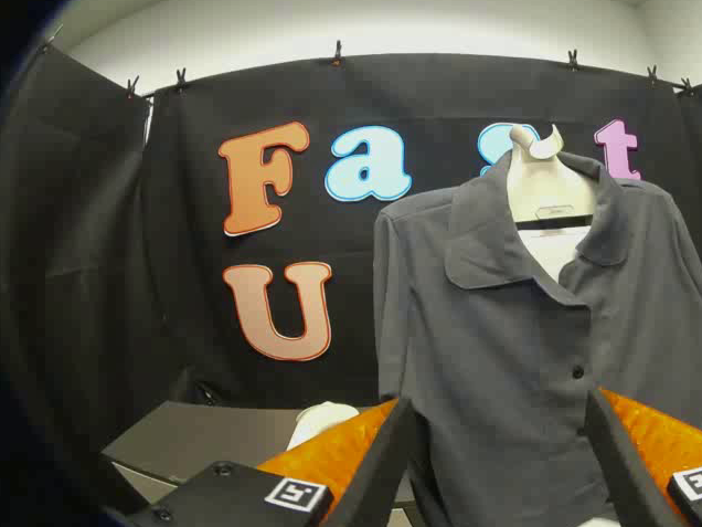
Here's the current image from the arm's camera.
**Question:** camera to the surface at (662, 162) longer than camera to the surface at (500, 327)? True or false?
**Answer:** true

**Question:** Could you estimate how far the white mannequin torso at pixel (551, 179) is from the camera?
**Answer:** ~39 cm

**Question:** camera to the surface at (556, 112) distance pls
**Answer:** ~95 cm

